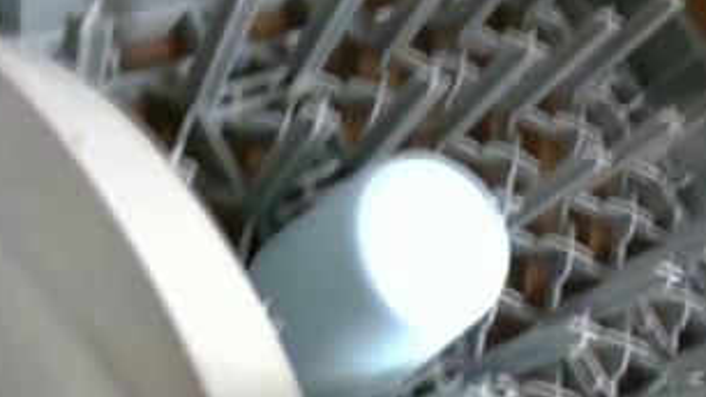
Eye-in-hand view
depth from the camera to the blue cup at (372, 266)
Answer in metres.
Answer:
~0.219 meters
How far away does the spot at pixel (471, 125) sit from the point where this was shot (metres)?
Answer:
~0.391 meters
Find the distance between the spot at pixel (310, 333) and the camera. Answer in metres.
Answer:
~0.254 meters
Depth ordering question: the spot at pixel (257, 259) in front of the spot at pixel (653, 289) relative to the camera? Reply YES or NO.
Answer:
YES
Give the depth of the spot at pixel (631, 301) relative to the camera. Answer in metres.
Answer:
~0.346 meters
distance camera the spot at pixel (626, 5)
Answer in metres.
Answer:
~0.450 meters
